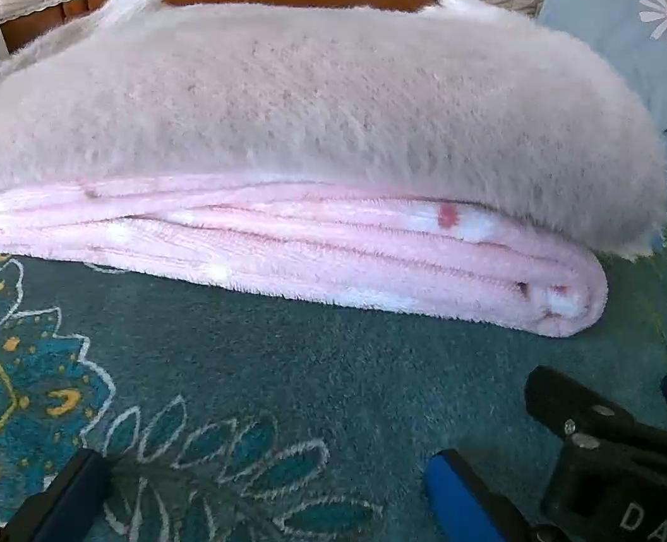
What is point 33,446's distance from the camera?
96 mm

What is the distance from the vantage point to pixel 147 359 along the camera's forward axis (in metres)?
0.128

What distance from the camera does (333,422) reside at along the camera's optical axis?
0.391 ft

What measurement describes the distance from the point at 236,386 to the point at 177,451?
0.099ft

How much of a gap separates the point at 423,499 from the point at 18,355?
166 millimetres

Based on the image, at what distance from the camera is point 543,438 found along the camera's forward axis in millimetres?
119

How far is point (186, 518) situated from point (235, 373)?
0.173ft

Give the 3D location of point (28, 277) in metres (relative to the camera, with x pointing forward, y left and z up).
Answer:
(0.152, 0.150, 0.004)

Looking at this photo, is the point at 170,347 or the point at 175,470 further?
the point at 170,347

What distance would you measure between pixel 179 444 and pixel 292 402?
0.040 m

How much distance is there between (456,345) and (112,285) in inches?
5.76

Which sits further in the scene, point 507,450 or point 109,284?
point 109,284

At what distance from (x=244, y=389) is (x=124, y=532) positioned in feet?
0.206

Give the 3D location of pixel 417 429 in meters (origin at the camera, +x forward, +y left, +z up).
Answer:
(0.120, -0.029, -0.051)

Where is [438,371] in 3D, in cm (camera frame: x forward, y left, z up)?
(13.6, -3.9, -3.5)

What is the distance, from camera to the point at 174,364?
0.421ft

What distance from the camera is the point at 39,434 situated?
99 millimetres

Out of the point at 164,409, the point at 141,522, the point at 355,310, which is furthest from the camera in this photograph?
the point at 355,310

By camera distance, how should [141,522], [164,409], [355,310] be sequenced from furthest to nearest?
[355,310]
[164,409]
[141,522]

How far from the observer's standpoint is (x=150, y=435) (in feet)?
0.355

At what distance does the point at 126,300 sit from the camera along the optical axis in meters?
0.147

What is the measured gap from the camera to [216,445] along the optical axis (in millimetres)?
109

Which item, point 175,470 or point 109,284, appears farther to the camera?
point 109,284
